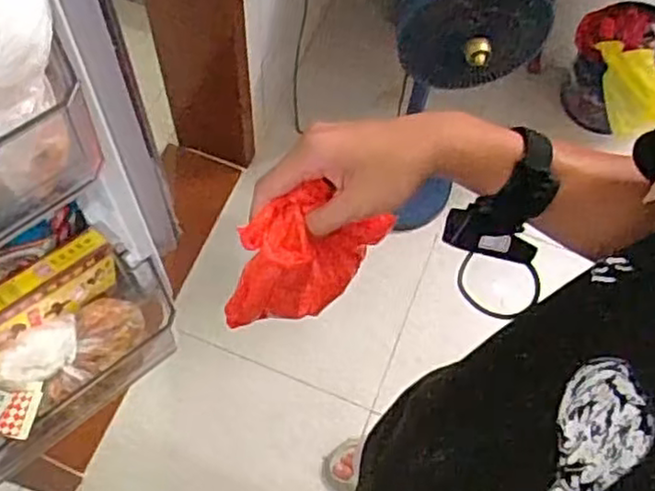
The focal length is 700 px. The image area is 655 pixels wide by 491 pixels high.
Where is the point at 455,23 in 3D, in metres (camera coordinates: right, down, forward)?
(0.235, -0.408, 1.294)

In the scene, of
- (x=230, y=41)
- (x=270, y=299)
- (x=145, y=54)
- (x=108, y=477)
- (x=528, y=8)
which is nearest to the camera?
(x=270, y=299)

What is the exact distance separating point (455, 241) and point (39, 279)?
311mm

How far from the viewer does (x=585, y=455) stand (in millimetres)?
314

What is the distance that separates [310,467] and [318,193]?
1.321m

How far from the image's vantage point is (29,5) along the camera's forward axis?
0.834 ft

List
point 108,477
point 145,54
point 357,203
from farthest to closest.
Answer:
1. point 145,54
2. point 108,477
3. point 357,203

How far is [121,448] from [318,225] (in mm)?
1364

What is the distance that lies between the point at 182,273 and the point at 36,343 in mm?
1721

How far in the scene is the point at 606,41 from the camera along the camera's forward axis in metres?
2.166

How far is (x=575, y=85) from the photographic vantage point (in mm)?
2240

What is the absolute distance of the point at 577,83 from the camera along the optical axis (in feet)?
7.332

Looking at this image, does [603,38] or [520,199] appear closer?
[520,199]

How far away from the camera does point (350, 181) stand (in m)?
0.511

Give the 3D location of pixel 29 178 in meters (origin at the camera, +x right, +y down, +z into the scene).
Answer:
(-0.123, -0.028, 0.283)

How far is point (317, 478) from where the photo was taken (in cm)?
171.5

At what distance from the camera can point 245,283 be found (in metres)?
0.598

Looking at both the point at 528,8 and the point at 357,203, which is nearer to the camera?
the point at 357,203

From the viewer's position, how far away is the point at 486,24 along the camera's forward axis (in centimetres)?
131.2

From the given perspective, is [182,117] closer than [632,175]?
No

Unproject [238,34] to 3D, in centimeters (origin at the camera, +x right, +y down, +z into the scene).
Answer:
(-26.5, -62.6, 206.9)

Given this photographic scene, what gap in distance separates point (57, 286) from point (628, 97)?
6.408 feet

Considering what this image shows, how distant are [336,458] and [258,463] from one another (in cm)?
19.7
